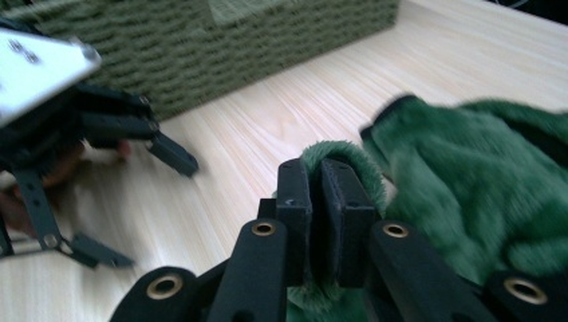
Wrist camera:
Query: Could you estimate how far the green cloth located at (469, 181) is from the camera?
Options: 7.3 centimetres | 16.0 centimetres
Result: 16.0 centimetres
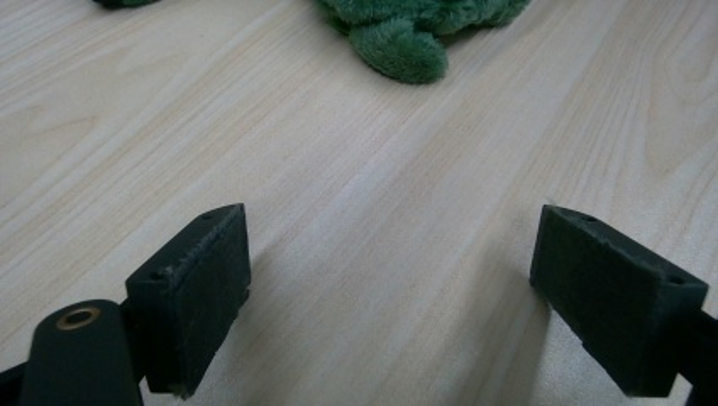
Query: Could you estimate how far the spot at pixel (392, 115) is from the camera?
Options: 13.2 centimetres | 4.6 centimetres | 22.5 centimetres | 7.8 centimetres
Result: 13.2 centimetres
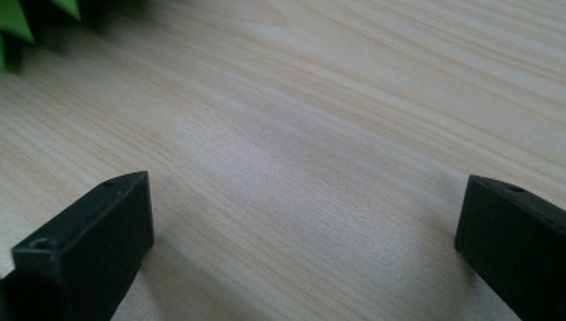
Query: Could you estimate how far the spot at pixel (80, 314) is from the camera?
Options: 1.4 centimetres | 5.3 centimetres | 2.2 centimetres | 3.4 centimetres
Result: 5.3 centimetres
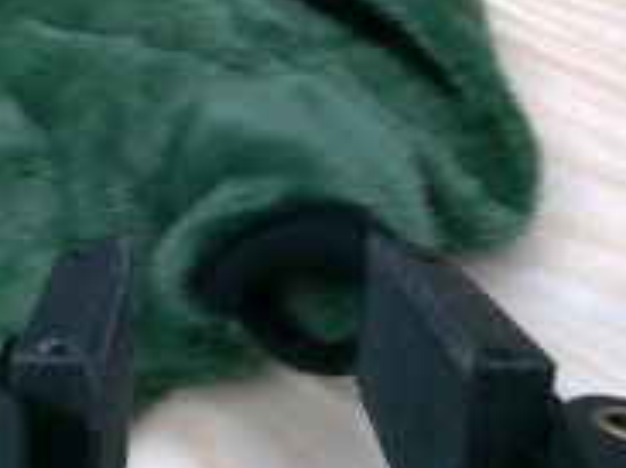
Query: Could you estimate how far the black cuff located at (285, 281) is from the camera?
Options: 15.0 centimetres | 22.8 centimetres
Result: 15.0 centimetres
